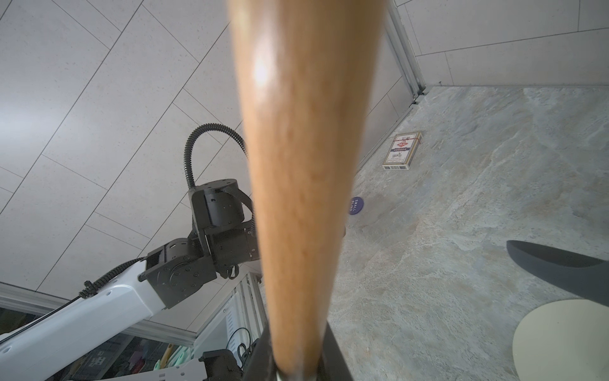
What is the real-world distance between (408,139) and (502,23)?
0.231m

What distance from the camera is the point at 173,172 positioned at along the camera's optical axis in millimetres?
526

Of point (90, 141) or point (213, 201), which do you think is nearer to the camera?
point (213, 201)

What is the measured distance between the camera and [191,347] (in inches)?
28.47

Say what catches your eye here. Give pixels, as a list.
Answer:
- wooden handle [297, 165]

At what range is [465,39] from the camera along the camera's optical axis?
0.430 m

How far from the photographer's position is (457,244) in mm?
352

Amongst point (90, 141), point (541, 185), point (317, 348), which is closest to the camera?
point (317, 348)

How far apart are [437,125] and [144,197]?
2.374 feet

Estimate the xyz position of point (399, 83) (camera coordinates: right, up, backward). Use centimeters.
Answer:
(29.1, 30.7, -59.6)

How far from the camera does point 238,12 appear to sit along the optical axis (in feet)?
0.095

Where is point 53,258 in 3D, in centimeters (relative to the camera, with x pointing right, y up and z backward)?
(-58.0, -12.5, -51.1)

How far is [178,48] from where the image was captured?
1.441 ft

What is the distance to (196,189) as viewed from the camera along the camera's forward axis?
1.017 feet

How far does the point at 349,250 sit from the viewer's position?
0.492m

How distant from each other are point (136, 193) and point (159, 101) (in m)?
0.211

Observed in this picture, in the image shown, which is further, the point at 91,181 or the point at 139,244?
the point at 139,244

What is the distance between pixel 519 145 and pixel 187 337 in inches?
38.56
